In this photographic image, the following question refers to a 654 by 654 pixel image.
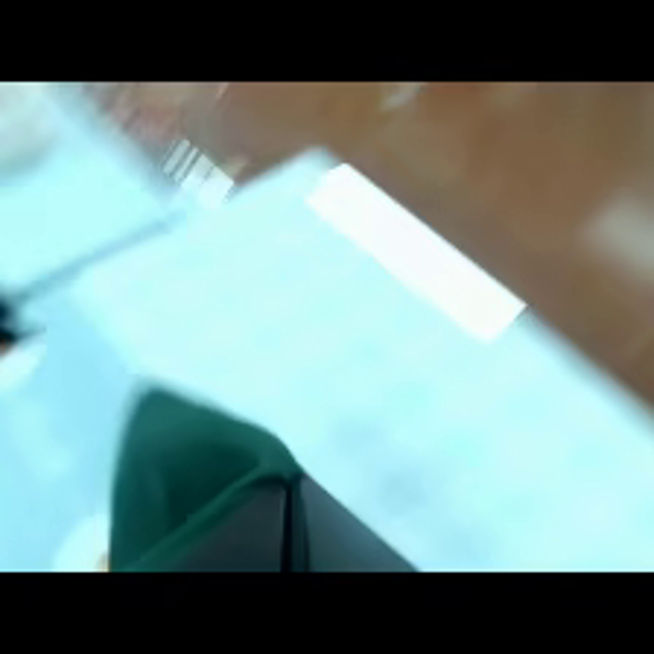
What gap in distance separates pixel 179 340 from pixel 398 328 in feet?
0.798

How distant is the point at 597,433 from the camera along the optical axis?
625 mm

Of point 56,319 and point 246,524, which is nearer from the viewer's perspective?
point 246,524

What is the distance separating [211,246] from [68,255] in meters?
0.183

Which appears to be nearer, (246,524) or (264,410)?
(246,524)

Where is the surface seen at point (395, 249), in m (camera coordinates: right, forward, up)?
(0.132, 0.788, 0.134)

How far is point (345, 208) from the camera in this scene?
83.3cm

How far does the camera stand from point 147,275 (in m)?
0.810

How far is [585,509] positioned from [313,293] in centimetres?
35.6

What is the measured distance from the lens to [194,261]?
0.813m

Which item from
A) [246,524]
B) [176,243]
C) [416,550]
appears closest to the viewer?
[246,524]

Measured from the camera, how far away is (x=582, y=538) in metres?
0.574

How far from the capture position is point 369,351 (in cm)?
70.9

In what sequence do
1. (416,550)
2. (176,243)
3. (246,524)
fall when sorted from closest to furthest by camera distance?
(246,524), (416,550), (176,243)

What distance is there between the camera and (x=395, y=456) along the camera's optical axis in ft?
2.096

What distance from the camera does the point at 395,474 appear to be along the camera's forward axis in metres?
0.629

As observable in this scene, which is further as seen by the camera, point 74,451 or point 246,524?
point 74,451

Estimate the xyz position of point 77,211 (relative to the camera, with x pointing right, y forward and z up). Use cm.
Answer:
(-27.3, 88.4, 20.1)

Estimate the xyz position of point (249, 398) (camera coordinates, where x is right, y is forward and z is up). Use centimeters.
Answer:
(-3.6, 69.8, -3.7)

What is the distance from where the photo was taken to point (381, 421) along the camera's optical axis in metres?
0.661

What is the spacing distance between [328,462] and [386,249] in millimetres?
281

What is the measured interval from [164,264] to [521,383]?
0.434 meters

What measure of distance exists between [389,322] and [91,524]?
370 millimetres
